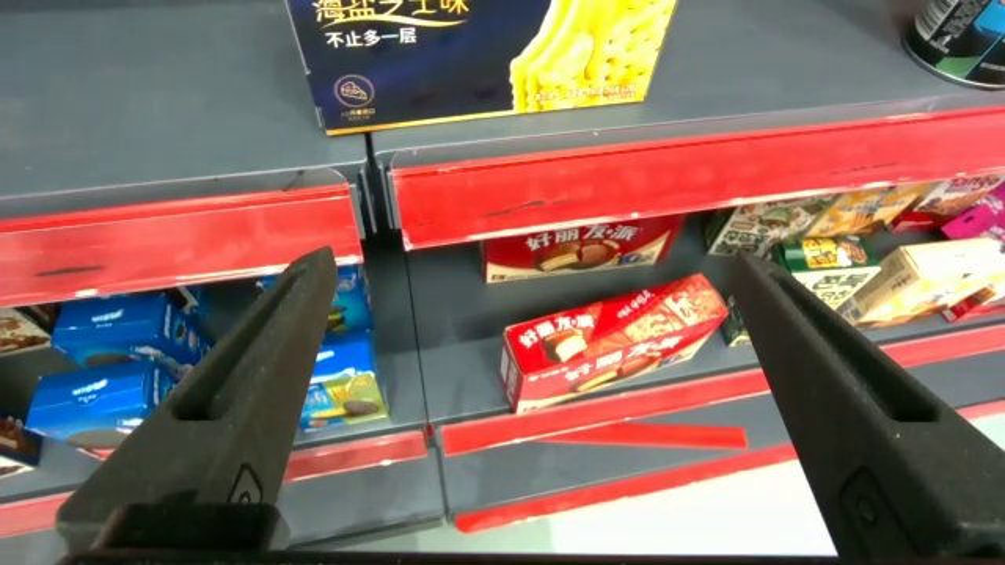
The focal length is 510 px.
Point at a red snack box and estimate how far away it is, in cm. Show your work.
Pixel: (591, 346)
Opposite edges: (502, 373), (725, 309)
Apparent span = √((725 - 502)² + (373 - 309)²) = 232 px
Physical span ≈ 24.8 cm
Depth = focal length × physical span / apparent span = 510 × 24.8 / 232 = 54.5 cm
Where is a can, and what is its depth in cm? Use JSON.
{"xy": [953, 36], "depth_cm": 25.6}
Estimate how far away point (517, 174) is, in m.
0.244
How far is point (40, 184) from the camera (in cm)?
23.6
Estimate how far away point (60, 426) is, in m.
0.432
